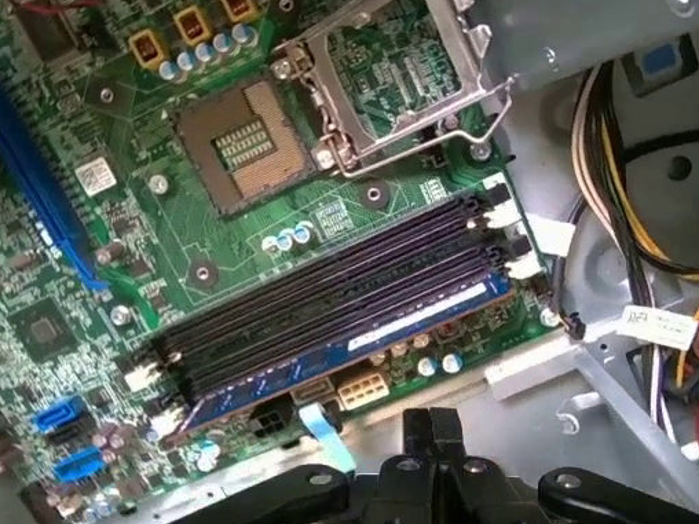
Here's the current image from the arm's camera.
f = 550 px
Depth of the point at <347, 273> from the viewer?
21.0 cm

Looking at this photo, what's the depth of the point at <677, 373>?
19.6 cm

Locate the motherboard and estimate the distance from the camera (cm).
<288, 189>, 21.1 cm

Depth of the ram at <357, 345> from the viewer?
19.6 cm

